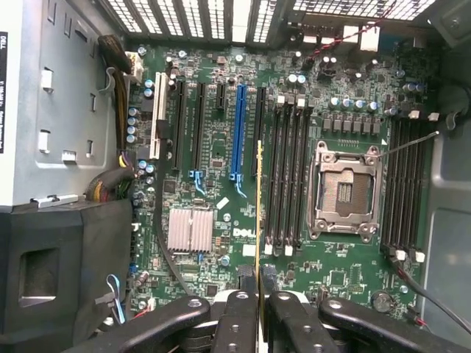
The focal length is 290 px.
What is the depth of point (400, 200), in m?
0.302
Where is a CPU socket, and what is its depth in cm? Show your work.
Location: (346, 202)
Endpoints: (343, 232), (348, 152)
Apparent size = √((348 - 343)² + (232 - 152)²) = 80 px
Physical size ≈ 8.3 cm
Depth = focal length × physical size / apparent size = 290 × 8.3 / 80 = 30.1 cm
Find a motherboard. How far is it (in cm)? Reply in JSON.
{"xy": [326, 113], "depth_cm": 30.0}
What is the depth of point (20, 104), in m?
0.158
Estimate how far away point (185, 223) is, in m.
0.293
